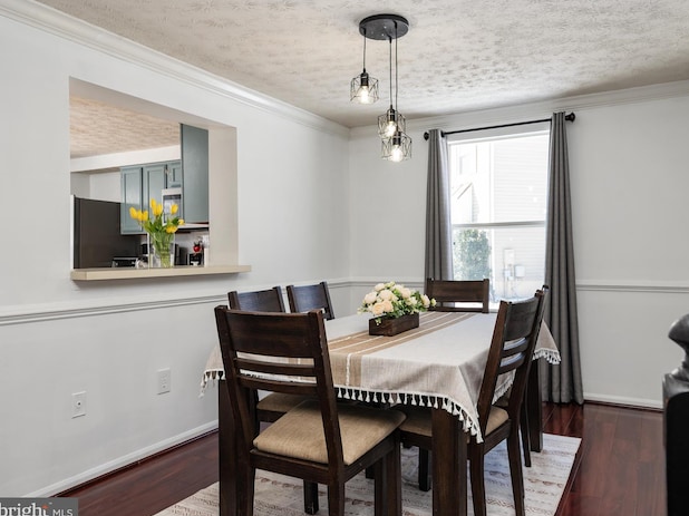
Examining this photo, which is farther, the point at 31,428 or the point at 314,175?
the point at 314,175

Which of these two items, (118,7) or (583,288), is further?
(583,288)

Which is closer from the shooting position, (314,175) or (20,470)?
(20,470)

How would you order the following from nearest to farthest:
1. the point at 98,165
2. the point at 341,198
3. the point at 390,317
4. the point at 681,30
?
the point at 390,317, the point at 681,30, the point at 341,198, the point at 98,165

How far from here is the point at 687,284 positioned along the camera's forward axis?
375 centimetres

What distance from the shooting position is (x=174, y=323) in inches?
129

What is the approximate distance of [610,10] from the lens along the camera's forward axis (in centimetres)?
261

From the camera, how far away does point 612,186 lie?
4.02 meters

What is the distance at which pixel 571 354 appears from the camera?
403 centimetres

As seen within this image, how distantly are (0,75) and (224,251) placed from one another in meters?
1.74

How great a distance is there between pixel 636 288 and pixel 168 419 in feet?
11.1

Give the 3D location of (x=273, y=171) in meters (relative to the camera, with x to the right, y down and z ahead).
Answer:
(-0.54, -0.67, 4.08)

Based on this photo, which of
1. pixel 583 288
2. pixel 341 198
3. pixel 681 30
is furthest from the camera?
pixel 341 198

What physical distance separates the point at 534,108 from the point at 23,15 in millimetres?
3511

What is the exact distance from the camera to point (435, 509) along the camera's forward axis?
6.31 ft

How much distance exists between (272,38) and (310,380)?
188 cm

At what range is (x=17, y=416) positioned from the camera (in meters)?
2.42

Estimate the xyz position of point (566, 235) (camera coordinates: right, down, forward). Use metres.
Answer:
(1.70, -0.17, 4.06)

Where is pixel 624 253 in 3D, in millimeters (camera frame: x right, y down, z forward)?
(2105, -34, 3981)

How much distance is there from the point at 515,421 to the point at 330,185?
3008 millimetres

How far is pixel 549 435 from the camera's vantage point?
334 cm

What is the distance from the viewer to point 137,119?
15.4 feet

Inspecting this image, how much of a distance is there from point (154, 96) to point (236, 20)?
757 mm
